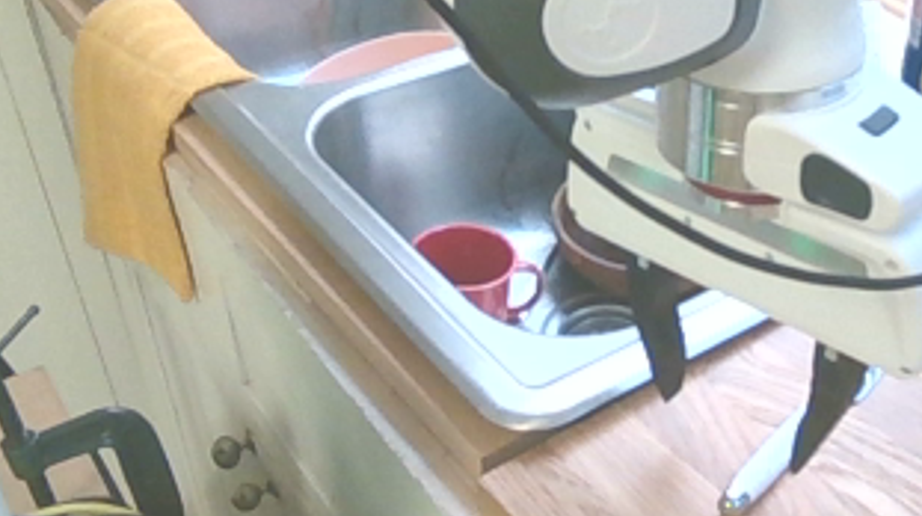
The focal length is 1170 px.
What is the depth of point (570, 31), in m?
0.387
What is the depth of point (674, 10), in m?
0.393
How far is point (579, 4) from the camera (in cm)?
38.2
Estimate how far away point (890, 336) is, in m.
0.486
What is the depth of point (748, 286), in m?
0.530
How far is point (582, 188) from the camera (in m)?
0.578
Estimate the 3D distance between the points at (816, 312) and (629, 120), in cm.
12.1
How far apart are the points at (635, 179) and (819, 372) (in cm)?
12.3
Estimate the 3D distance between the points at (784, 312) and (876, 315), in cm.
4.9
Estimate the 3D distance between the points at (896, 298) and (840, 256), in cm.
3.1
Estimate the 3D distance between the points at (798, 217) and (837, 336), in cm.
6.4
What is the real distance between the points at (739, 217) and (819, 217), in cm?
5.5
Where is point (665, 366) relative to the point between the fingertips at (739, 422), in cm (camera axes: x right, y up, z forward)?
-3.8, 2.9, 0.2
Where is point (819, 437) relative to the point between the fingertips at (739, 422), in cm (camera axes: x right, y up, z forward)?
3.2, 0.1, -5.3
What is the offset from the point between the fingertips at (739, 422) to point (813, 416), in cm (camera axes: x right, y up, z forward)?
2.8, 1.2, -5.7
